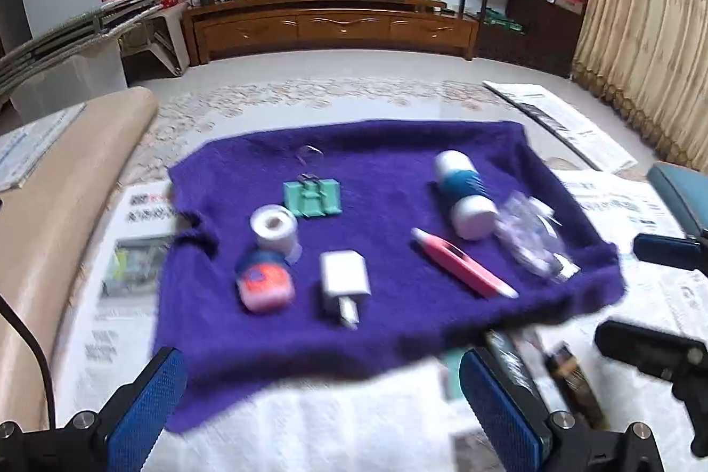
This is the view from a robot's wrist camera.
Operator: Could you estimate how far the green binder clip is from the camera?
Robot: roughly 257 mm
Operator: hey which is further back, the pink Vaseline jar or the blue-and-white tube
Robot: the blue-and-white tube
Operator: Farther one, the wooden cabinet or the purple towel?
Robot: the wooden cabinet
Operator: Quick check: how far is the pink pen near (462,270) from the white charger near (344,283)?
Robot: roughly 88 mm
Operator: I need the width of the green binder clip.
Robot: roughly 44 mm
